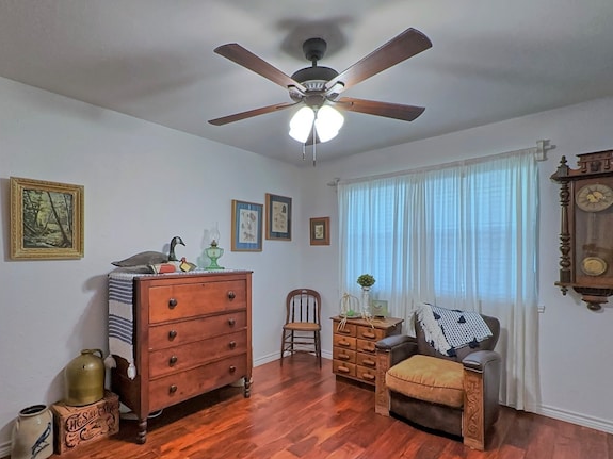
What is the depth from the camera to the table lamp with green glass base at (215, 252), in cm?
335.2
